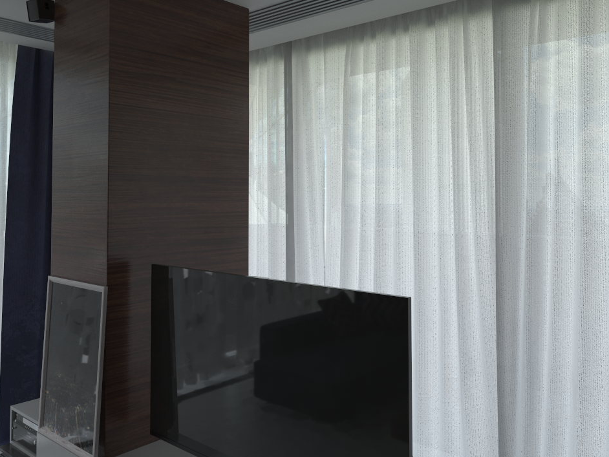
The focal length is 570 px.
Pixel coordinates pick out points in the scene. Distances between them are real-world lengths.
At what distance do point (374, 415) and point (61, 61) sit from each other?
206 centimetres

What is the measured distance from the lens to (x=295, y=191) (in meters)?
3.62

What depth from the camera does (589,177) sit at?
8.10 ft

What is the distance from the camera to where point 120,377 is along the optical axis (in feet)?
8.00

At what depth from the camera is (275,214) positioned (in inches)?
149

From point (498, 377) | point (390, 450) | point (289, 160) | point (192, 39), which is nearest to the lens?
point (390, 450)

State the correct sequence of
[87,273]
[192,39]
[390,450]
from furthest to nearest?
[192,39]
[87,273]
[390,450]

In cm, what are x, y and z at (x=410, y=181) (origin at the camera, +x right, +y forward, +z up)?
(59, 317, 26)

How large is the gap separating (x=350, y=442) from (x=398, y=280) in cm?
153

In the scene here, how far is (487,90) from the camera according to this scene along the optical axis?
2.80m

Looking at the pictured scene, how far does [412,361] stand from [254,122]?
188cm

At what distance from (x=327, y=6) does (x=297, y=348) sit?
1.81m

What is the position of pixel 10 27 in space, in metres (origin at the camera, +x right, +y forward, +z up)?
(-1.69, 3.19, 1.15)

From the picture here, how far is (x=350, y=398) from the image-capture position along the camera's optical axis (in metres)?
1.75

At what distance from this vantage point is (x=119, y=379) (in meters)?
2.43

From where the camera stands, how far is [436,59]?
2.96 m

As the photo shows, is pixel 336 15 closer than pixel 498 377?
No

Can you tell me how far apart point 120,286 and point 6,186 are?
173 cm

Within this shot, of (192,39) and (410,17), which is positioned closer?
(192,39)

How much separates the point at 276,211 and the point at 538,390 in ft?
6.14

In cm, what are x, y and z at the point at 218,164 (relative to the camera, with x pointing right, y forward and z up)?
(-42, 278, 31)

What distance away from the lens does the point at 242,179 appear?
114 inches

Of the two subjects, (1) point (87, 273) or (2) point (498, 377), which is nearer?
(1) point (87, 273)
